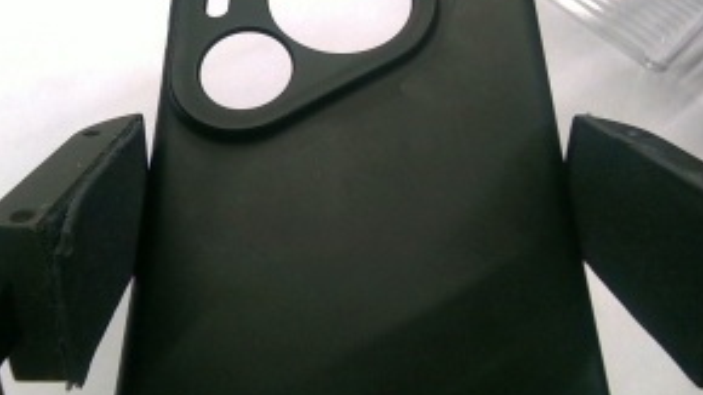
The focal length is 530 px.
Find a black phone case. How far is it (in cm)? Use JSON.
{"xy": [362, 296], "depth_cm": 7.6}
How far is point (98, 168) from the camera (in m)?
0.073
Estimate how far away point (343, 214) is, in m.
0.081
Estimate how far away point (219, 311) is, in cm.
7.7
